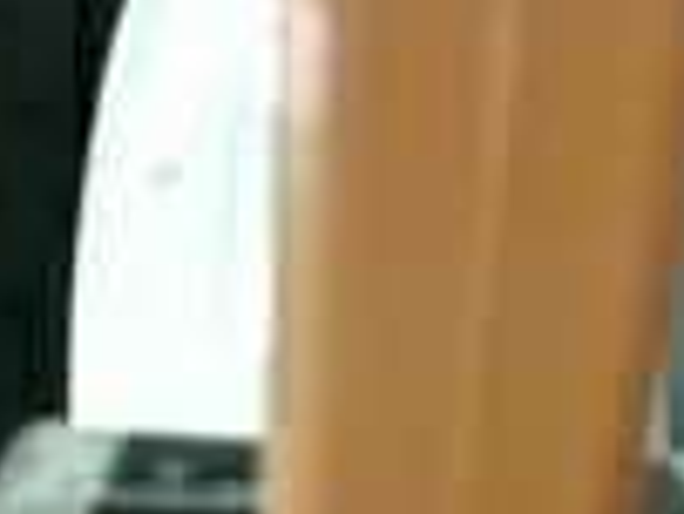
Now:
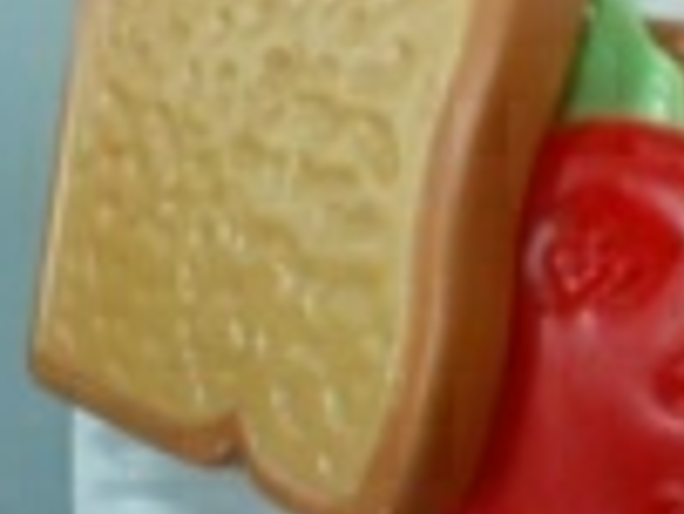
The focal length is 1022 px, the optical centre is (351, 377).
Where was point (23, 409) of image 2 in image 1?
out of view
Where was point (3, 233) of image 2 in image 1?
out of view
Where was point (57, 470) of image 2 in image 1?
out of view
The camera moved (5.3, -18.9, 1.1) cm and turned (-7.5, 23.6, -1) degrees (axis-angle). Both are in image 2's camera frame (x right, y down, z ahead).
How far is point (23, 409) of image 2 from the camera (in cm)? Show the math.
In image 1: out of view, so can't triangulate
Estimated depth: about 22.8 cm
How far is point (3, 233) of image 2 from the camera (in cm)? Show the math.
In image 1: out of view, so can't triangulate
Estimated depth: about 22.9 cm
